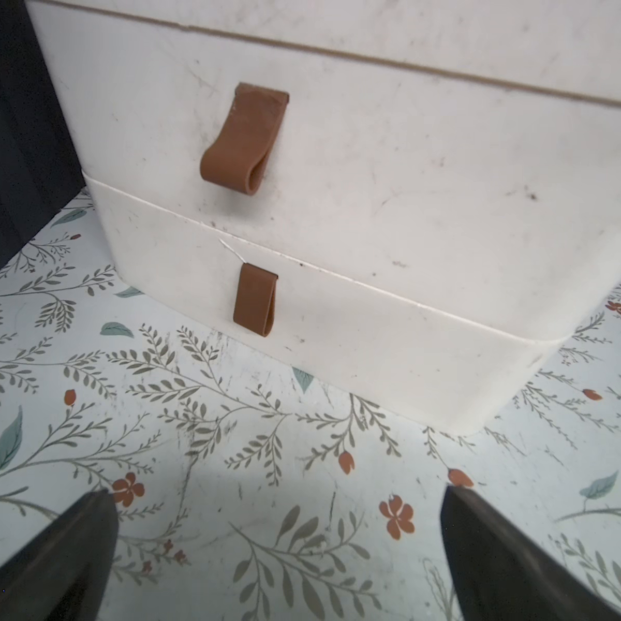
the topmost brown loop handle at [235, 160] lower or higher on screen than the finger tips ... higher
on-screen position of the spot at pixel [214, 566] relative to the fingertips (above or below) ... below
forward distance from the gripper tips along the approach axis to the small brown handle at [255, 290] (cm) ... 11
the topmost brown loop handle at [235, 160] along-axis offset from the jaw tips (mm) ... 70
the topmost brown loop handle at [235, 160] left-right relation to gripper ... left
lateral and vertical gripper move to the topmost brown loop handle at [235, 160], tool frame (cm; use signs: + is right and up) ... -1, 8
